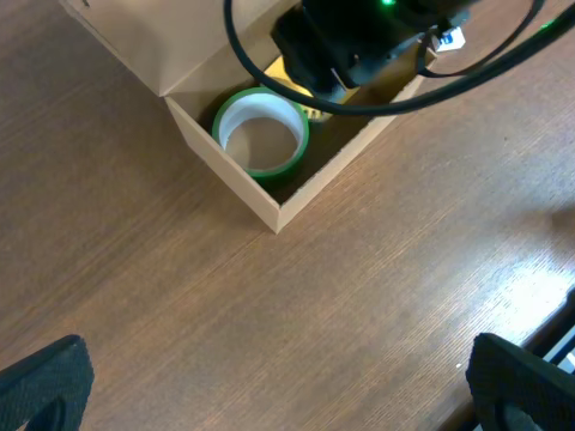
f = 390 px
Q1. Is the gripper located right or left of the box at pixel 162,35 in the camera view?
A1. right

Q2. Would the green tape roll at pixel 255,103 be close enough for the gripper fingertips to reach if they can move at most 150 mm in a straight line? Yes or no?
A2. no

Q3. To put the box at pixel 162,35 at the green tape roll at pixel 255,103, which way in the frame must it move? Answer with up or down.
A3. down

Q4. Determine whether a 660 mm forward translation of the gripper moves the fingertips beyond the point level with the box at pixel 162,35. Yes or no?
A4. yes

